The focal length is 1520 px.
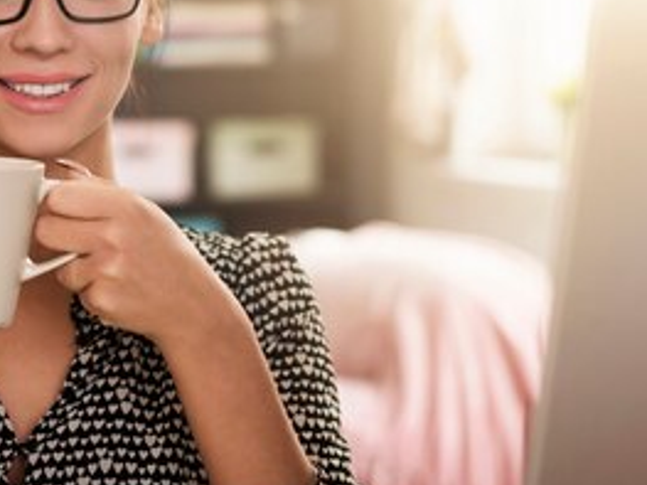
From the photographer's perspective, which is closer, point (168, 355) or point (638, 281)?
point (638, 281)

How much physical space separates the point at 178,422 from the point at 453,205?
101 inches

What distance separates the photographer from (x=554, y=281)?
2.00ft

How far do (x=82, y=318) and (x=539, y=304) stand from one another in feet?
5.29

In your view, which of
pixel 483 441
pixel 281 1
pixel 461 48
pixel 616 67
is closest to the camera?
pixel 616 67

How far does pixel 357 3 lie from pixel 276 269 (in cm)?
314

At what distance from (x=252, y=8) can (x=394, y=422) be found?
6.40ft

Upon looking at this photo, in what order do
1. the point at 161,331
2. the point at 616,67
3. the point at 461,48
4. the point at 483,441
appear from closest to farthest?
the point at 616,67
the point at 161,331
the point at 483,441
the point at 461,48

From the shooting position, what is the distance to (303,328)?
4.02 feet

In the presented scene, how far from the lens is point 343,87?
436 cm

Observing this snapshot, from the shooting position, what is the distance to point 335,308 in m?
2.80

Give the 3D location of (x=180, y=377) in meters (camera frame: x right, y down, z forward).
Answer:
(-0.10, 0.09, 1.01)

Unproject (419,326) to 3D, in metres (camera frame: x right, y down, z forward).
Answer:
(0.17, 0.15, 2.65)

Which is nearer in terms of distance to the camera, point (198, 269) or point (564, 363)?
point (564, 363)

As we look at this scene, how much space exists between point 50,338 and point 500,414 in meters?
1.44

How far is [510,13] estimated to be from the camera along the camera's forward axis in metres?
3.73

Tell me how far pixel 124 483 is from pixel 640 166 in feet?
2.17

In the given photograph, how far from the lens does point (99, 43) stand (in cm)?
112

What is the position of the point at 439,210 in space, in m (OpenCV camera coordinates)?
(0.29, -0.08, 3.86)

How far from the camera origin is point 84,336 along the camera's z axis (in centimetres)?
121

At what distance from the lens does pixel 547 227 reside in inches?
124

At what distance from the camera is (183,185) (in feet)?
13.7

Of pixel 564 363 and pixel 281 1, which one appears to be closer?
pixel 564 363
